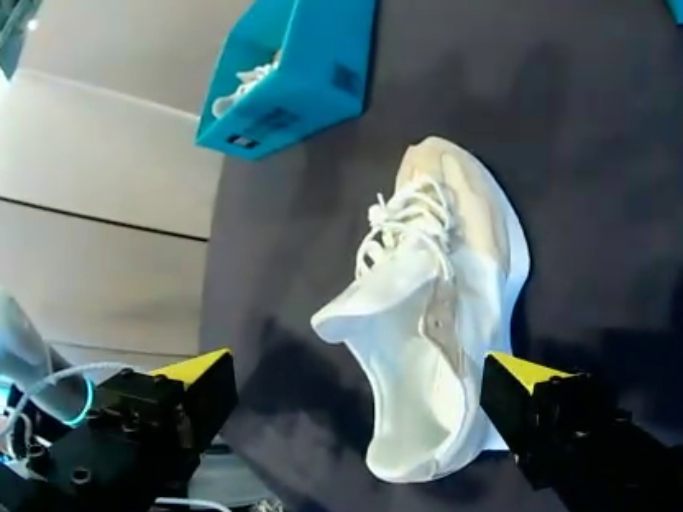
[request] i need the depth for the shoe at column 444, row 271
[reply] ~21.0 centimetres.
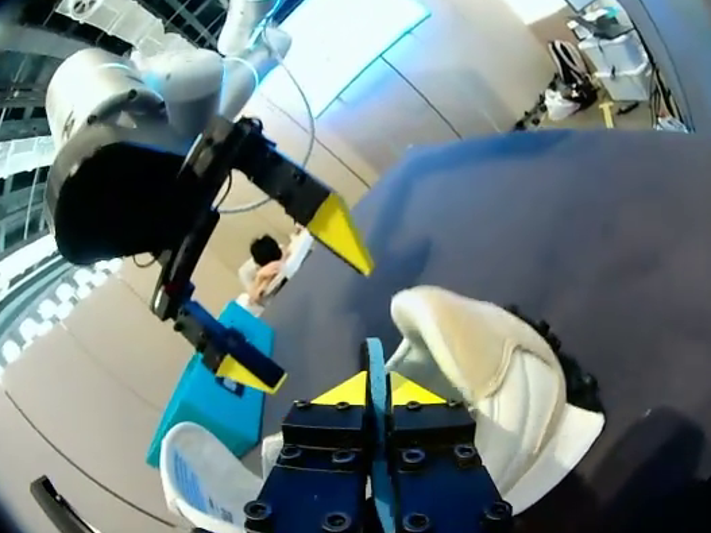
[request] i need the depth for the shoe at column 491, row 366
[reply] ~7.6 centimetres.
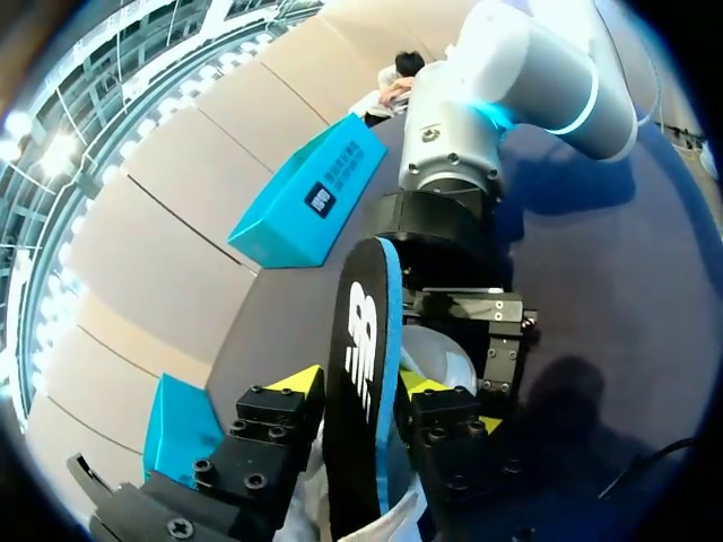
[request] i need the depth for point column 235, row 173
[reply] ~159.1 centimetres.
